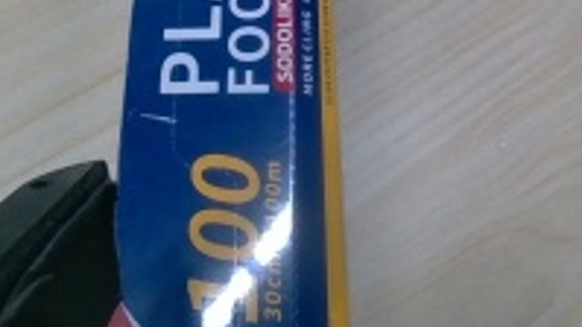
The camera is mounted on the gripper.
Operator: is the surface at (x=109, y=48) closer than 5 inches to the camera
(Y/N)
Robot: N
Operator: Who's farther from the camera here, the surface at (x=217, y=176) or the surface at (x=21, y=97)? Tell me briefly.
Robot: I think the surface at (x=21, y=97).
Operator: What's the 3D distance the surface at (x=396, y=214) to the plastic wrap box seen at (x=258, y=153)? Tell me briefly.
Robot: Looks like 2.8 inches.
Operator: If you stretched a string from the surface at (x=340, y=39) straight to the surface at (x=241, y=24), how long would it be? Tell me briefly.
Robot: I get 2.8 inches.
Operator: 7.1 inches — is the plastic wrap box seen at (x=258, y=153) closer than that to the camera? (Y/N)
Robot: Y
Operator: Q: distance between the surface at (x=109, y=48) and the surface at (x=21, y=97)? Tell me briefly.
Robot: roughly 1.2 inches
Operator: What is the direct line distance between the surface at (x=217, y=176) and the surface at (x=156, y=24)? Tell me briefly.
Robot: Somewhere around 1.6 inches.
Operator: Of the surface at (x=156, y=24) and the surface at (x=396, y=214), which has the smaller depth? Tell me briefly.
Robot: I'd say the surface at (x=156, y=24).
